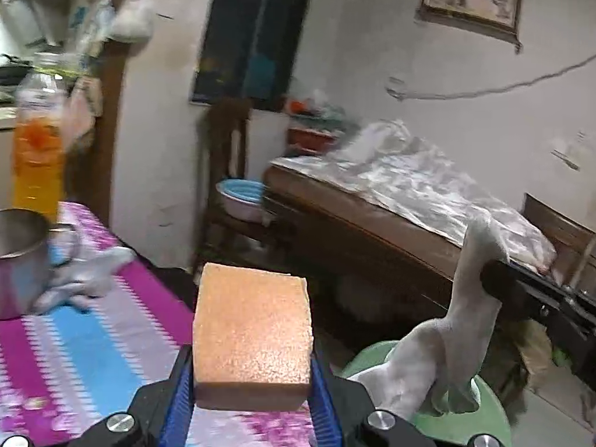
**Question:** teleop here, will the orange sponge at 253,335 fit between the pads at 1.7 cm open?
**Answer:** Nope

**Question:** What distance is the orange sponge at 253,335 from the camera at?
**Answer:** 11.0 cm

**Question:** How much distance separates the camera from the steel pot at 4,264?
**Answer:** 31.4 cm

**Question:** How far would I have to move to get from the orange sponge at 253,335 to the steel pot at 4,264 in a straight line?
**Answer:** 33.6 cm

